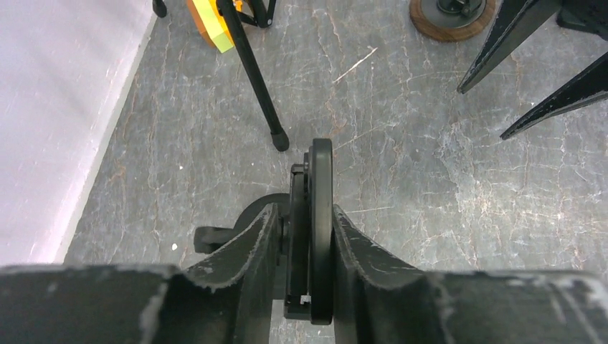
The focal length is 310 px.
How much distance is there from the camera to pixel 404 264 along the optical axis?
0.259 ft

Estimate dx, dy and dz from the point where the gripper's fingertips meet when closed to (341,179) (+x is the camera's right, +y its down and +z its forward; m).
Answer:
(0.039, -0.011, 0.199)

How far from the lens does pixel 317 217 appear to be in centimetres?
11.5

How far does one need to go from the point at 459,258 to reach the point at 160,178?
360 millimetres

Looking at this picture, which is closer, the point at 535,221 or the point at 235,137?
the point at 535,221

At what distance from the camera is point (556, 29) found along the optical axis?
1.112ft

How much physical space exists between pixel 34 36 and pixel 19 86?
59 millimetres

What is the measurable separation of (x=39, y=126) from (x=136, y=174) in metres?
0.120

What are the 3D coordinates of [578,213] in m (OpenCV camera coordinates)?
(0.258, 0.039, 0.294)

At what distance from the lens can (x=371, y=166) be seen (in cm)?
34.5

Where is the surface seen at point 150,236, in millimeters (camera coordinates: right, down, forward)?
(-195, 79, 380)

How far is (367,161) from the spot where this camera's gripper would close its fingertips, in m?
0.212

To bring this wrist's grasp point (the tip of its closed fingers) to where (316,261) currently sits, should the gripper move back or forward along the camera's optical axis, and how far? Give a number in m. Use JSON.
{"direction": "back", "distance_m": 0.038}

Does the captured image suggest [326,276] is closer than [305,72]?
Yes

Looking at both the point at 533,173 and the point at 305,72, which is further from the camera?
the point at 305,72

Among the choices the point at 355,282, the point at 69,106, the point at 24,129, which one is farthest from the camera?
the point at 69,106

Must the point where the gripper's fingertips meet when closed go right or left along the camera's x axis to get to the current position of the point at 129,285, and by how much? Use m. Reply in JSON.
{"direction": "left", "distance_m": 0.018}

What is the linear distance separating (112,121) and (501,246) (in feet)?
1.656

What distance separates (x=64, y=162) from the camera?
404mm

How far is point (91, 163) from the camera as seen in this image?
1.390 ft

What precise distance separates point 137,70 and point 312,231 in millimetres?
449

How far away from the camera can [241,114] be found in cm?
39.4

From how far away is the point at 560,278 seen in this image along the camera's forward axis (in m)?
0.035

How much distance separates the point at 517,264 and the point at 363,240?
276 millimetres

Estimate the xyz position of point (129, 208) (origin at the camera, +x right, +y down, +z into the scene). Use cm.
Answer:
(-23.0, 4.5, 39.5)

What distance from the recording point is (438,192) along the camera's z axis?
0.325 meters

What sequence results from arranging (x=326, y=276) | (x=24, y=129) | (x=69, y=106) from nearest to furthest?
(x=326, y=276) < (x=24, y=129) < (x=69, y=106)
